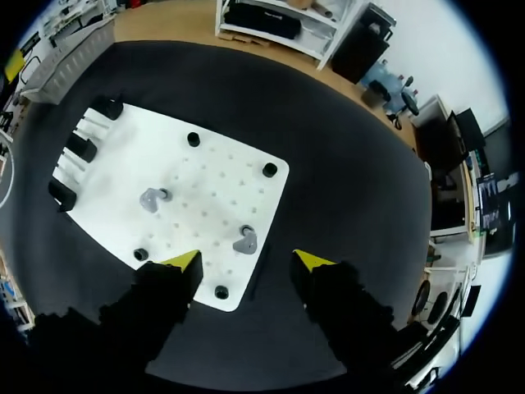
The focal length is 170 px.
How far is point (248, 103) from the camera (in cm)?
19.5
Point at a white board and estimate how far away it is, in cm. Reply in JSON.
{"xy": [209, 189], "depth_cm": 15.7}
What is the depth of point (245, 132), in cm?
18.4
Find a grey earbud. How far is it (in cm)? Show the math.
Pixel: (244, 240)
Edges: (241, 252), (254, 231)
Size in the image = √((254 − 241)² + (252 − 231)²) = 25 px
Physical size ≈ 1.8 cm
Distance from the camera = focal length × physical size ÷ size in the image = 170 × 1.8 ÷ 25 = 12.2 cm
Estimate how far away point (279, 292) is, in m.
0.151
